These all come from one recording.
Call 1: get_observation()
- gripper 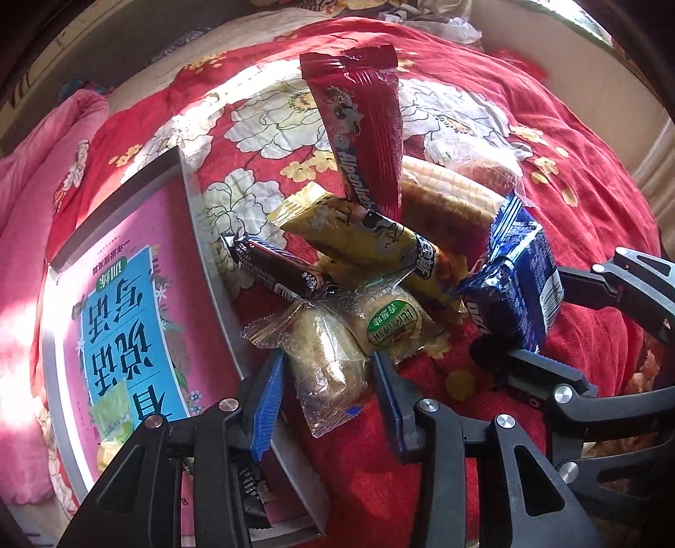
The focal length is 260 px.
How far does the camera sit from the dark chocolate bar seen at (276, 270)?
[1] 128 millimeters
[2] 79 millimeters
1
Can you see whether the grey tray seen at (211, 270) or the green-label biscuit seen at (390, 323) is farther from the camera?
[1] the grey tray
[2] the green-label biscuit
1
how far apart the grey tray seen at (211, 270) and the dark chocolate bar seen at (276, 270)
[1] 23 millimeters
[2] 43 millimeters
2
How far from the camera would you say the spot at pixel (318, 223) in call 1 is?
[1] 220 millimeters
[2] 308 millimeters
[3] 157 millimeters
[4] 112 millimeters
4
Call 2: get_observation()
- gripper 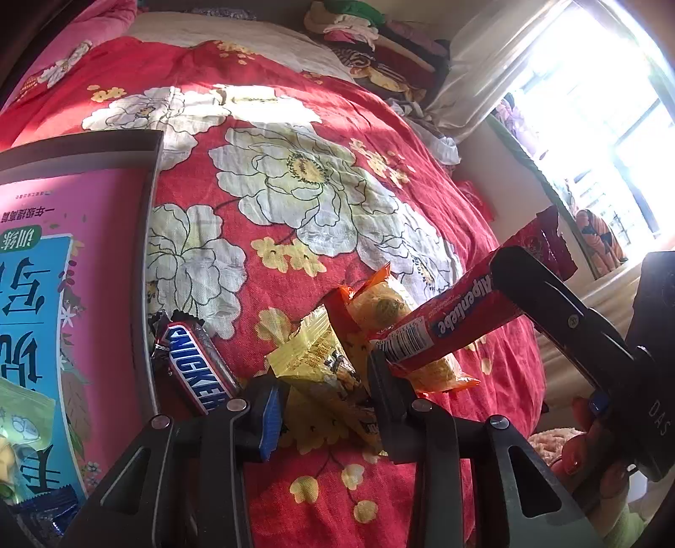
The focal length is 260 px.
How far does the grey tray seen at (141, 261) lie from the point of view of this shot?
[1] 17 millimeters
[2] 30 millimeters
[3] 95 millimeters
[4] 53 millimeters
3
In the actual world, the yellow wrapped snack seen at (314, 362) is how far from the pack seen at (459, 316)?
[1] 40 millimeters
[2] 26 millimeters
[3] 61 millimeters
3
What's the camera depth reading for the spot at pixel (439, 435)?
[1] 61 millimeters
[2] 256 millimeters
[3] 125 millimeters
1
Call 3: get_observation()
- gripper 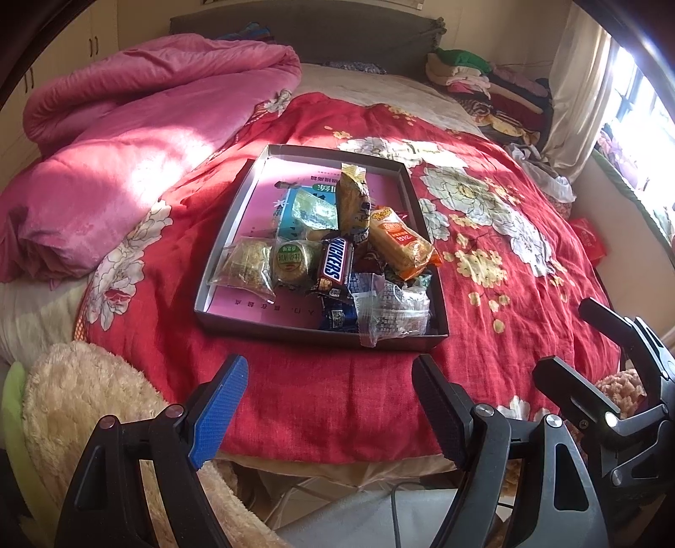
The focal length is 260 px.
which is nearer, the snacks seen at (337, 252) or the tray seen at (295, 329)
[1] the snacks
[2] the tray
2
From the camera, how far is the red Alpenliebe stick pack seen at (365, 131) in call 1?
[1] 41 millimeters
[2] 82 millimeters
2
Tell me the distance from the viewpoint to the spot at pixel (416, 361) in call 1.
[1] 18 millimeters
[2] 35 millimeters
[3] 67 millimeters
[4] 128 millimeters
4
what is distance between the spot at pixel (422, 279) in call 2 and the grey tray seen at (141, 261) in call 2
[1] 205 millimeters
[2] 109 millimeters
1
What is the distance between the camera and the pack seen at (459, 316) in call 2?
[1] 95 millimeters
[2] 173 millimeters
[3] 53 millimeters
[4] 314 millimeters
1
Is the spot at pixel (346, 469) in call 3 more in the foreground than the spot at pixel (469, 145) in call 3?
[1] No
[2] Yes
2
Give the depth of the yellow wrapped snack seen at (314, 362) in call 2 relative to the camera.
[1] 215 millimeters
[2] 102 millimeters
2
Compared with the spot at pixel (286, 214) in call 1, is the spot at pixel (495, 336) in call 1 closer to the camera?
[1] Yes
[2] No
1
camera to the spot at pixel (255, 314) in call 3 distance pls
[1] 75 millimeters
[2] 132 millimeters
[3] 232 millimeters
3
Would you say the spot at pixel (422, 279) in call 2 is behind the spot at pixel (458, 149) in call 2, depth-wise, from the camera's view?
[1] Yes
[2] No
2
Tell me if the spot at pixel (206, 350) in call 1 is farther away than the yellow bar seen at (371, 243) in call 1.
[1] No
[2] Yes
2
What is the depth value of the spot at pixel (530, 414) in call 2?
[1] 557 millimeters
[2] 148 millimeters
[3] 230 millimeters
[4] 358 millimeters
3
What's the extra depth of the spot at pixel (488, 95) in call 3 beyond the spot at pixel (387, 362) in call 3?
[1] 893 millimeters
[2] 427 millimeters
1
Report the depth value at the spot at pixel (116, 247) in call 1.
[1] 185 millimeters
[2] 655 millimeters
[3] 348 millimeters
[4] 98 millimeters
1
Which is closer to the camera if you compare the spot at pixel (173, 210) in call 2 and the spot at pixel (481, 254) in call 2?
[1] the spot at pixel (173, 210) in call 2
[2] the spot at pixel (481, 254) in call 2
1
